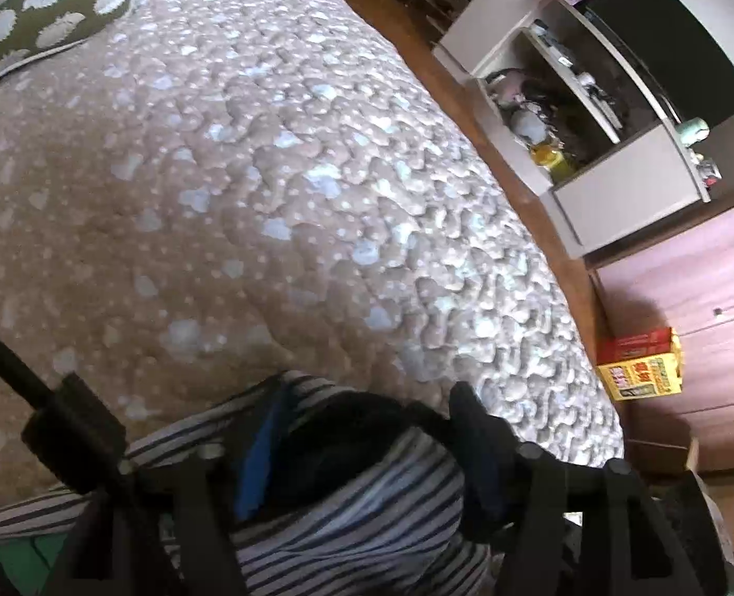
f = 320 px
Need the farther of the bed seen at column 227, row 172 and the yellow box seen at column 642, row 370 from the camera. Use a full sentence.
For the bed seen at column 227, row 172 versus the yellow box seen at column 642, row 370, the deeper object is the yellow box.
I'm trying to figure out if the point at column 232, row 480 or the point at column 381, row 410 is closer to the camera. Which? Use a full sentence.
Of the point at column 232, row 480 and the point at column 381, row 410, the camera is closer to the point at column 232, row 480.
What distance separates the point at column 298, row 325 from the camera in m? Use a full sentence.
The point at column 298, row 325 appears at a camera distance of 0.129 m.
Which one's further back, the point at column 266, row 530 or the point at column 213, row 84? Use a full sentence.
Of the point at column 266, row 530 and the point at column 213, row 84, the one with the larger depth is the point at column 213, row 84.
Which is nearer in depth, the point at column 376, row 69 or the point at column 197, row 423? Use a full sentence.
The nearer to the camera, of the point at column 376, row 69 and the point at column 197, row 423, is the point at column 197, row 423.
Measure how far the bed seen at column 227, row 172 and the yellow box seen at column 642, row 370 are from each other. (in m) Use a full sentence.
Measured in 3D, the distance from the bed seen at column 227, row 172 to the yellow box seen at column 642, row 370 is 1.418 m.
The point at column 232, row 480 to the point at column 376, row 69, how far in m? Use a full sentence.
The 3D distance between the point at column 232, row 480 and the point at column 376, row 69 comes to 0.244 m.
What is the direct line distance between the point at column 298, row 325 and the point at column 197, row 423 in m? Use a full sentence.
A string stretched from the point at column 298, row 325 to the point at column 197, row 423 would measure 0.057 m.
